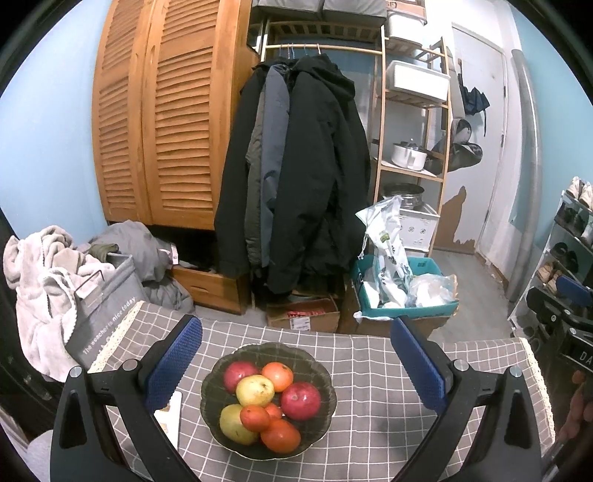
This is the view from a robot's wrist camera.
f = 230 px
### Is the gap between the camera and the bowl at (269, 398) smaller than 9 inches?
No.

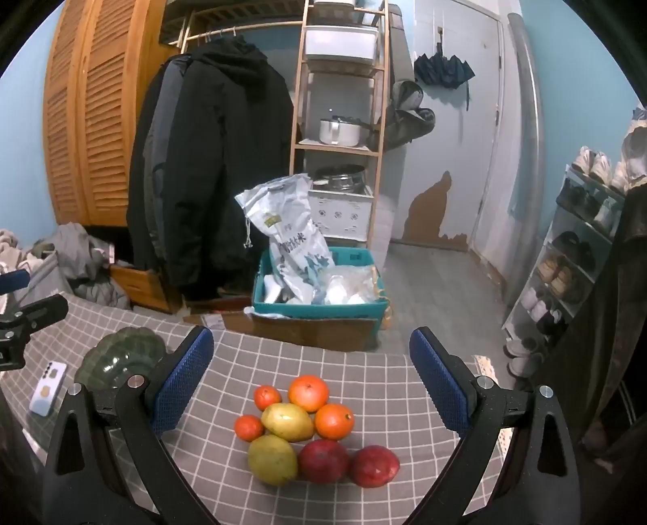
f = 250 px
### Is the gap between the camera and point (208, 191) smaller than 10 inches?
No.

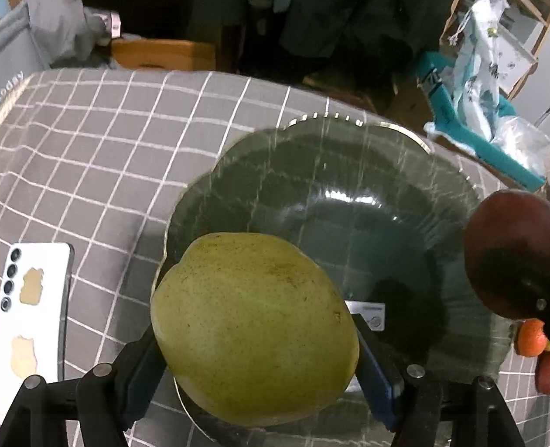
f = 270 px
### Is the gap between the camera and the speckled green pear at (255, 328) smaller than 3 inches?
Yes.

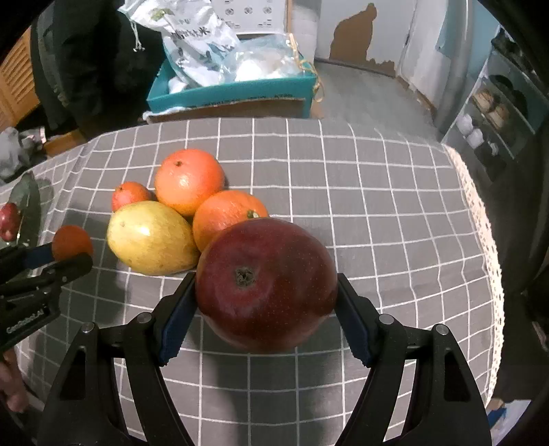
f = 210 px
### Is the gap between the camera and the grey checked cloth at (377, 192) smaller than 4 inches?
No.

